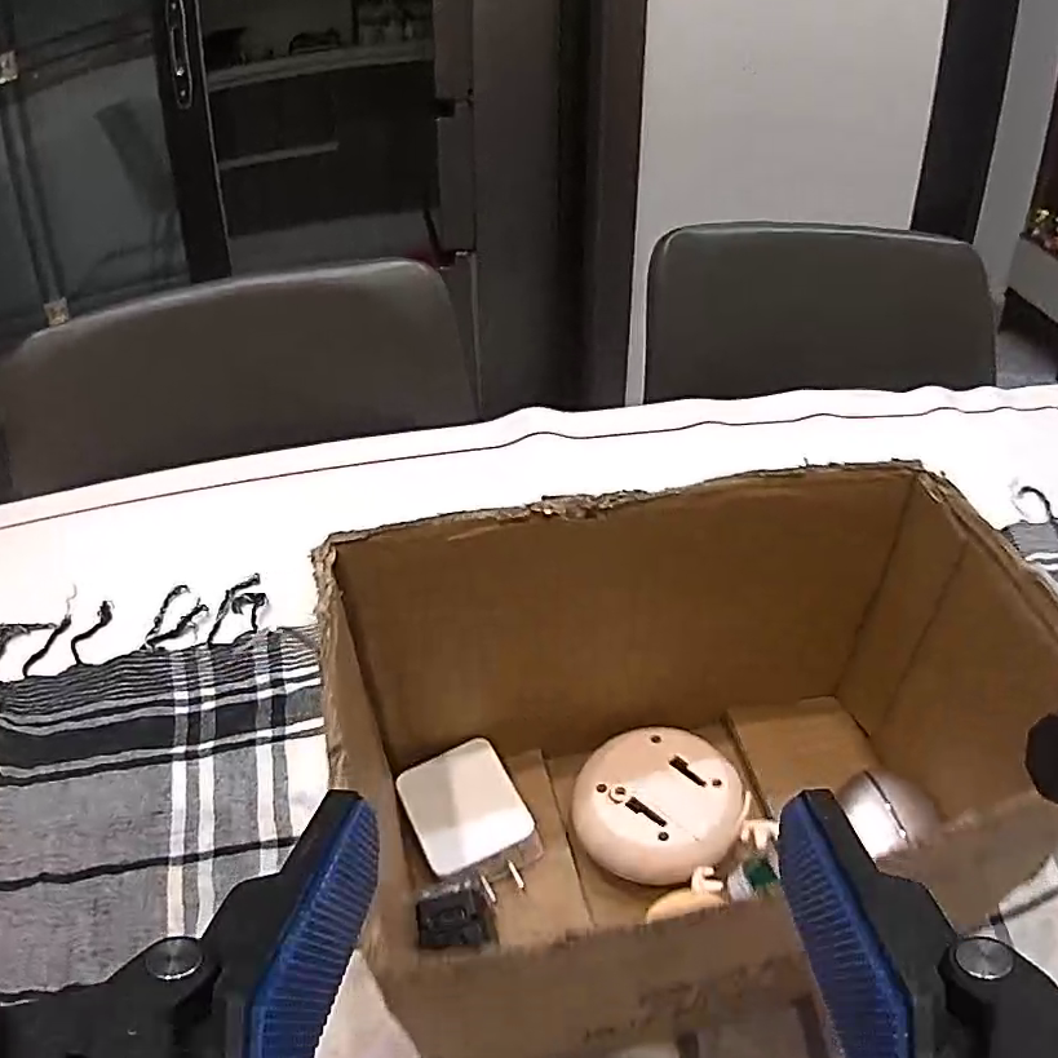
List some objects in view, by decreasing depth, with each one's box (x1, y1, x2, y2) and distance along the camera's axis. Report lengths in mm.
black chair: [645, 223, 995, 400], 636 mm
white power adapter: [395, 738, 539, 881], 311 mm
white power adapter: [571, 727, 752, 886], 310 mm
black plug: [415, 878, 496, 949], 283 mm

